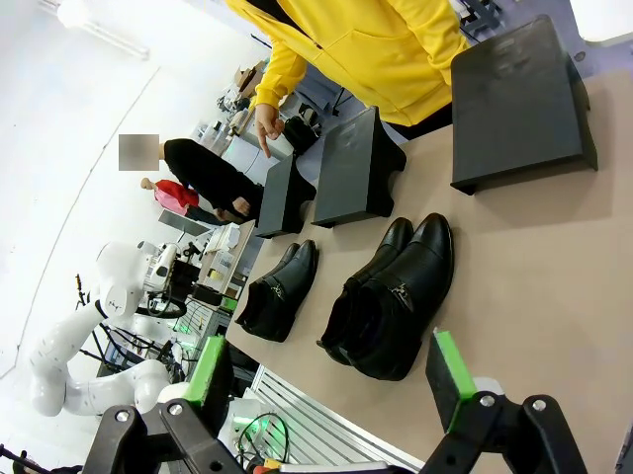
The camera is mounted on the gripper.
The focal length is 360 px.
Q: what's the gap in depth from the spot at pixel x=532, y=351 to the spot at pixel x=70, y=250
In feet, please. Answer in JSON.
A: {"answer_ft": 13}
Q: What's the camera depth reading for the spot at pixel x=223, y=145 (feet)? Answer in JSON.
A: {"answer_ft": 17}
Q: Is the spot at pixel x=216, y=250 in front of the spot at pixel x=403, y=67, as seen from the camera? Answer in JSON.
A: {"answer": false}
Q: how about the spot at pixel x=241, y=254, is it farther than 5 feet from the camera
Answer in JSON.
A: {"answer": true}
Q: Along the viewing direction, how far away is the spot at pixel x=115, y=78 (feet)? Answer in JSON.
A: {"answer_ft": 16}
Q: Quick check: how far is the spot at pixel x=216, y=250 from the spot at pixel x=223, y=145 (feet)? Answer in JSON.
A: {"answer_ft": 11}
